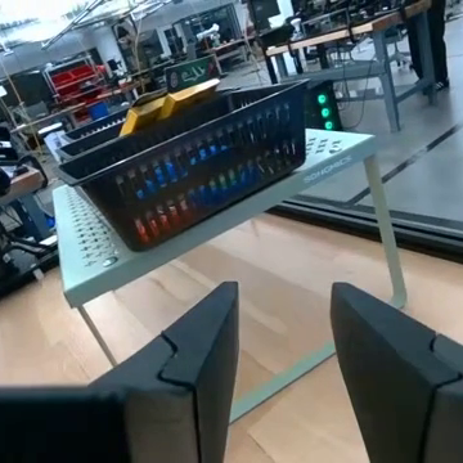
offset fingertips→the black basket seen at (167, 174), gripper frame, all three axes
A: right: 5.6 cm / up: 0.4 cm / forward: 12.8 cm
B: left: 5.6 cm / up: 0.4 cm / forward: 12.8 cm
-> B: left: 5.6 cm / up: 0.4 cm / forward: 12.8 cm
